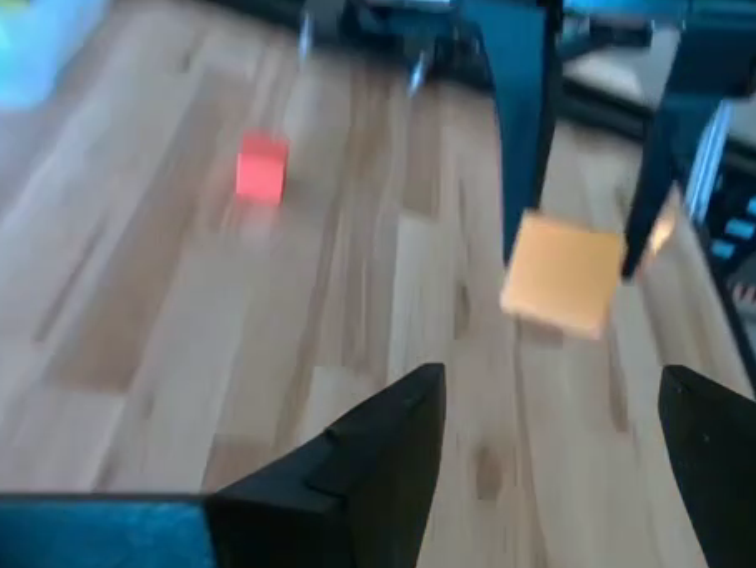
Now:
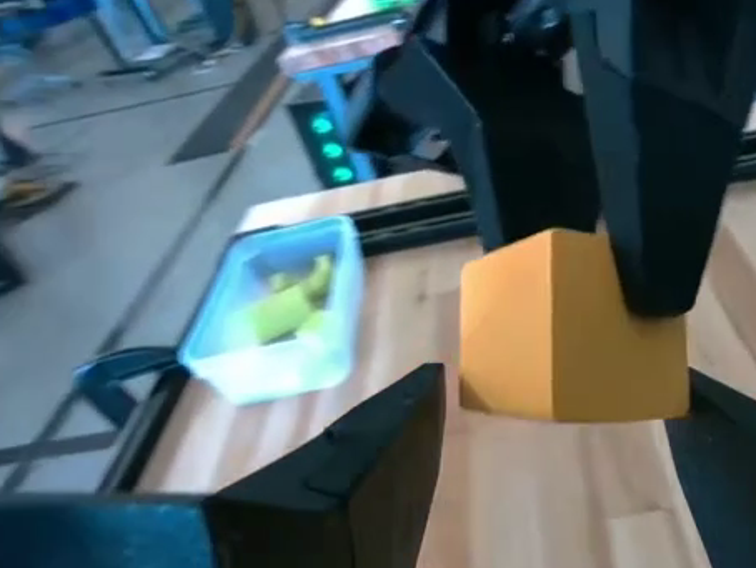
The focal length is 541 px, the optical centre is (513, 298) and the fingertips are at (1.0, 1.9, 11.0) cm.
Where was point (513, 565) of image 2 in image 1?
[189, 383]
